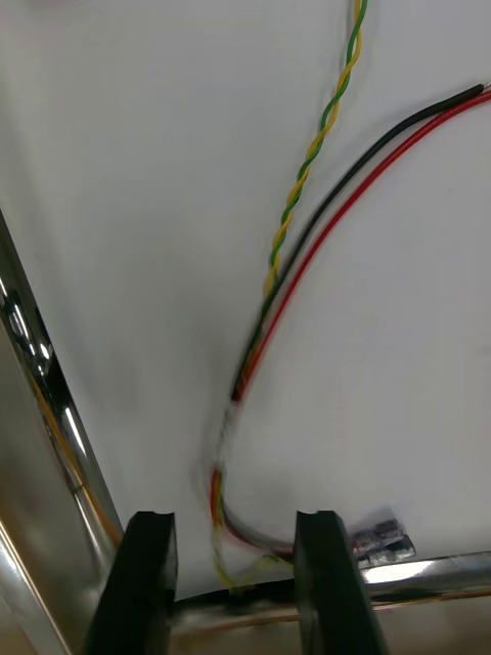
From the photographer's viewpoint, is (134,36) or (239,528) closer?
(134,36)

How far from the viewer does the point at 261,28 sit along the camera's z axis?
0.087 m

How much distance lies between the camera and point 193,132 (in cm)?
9.5

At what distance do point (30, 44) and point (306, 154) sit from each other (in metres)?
0.066

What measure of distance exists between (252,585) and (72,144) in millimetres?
162

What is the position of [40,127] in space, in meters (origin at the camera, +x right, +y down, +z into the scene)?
(-0.047, -0.047, 0.095)

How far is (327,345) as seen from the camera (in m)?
0.117

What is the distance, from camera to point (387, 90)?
92 mm

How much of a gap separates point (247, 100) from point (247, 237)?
32mm

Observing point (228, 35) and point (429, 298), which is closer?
point (228, 35)

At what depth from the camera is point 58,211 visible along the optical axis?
102 millimetres

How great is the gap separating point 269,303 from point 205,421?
0.141 ft

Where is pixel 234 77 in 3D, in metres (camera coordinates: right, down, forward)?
(0.000, -0.057, 0.091)

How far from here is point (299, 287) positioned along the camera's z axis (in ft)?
0.361

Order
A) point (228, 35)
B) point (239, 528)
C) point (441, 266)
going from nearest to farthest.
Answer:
point (228, 35), point (441, 266), point (239, 528)

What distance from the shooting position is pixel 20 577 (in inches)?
4.40

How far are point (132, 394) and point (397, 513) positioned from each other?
102 millimetres

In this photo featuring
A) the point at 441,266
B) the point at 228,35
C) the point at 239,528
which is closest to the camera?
the point at 228,35

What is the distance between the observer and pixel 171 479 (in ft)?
0.443

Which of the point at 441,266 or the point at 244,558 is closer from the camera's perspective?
the point at 441,266

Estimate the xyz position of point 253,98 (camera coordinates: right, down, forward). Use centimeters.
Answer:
(0.4, -5.3, 9.2)

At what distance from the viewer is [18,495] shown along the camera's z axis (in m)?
0.110

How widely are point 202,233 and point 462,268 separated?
7.1 centimetres
